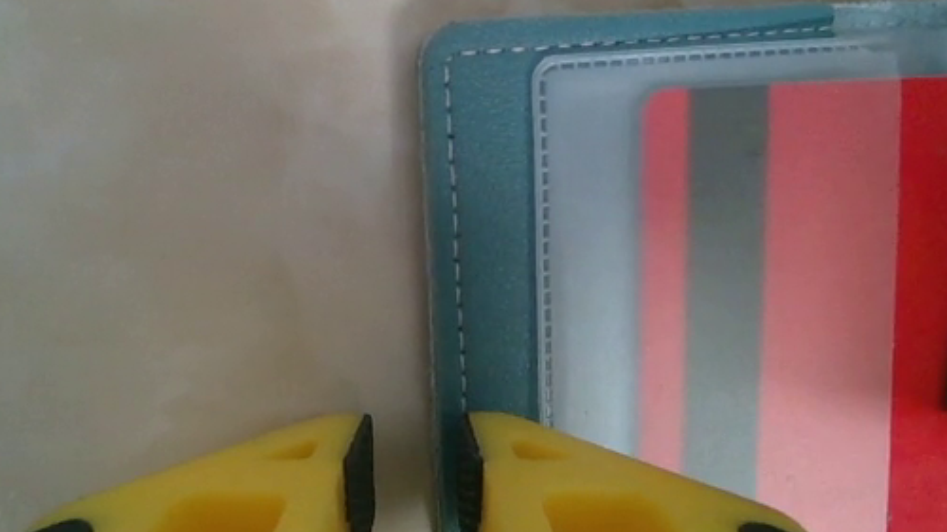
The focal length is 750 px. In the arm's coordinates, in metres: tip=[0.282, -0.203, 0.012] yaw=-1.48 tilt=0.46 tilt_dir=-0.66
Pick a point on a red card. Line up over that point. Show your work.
Red card: pixel (936, 284)
Where the gripper would land: (412, 441)
Gap right in the image ≈ 0.069 m
Gap up in the image ≈ 0.019 m
Image right, in the arm's axes = (cos(yaw), sin(yaw)) = (cos(-1.48), sin(-1.48)) = (0.091, -0.996)
Image up, in the arm's axes = (-sin(yaw), cos(yaw)) = (0.996, 0.091)
Move = gap right × image right + gap up × image up = 0.069 × (0.091, -0.996) + 0.019 × (0.996, 0.091) = (0.025, -0.067) m
Target = tip + move = (0.282, -0.203) + (0.025, -0.067) = (0.307, -0.270) m
Length of the move = √(0.025² + (-0.067)²) = 0.072 m
Lined up already (within 0.02 m)? 0.072 ≥ 0.02, so no
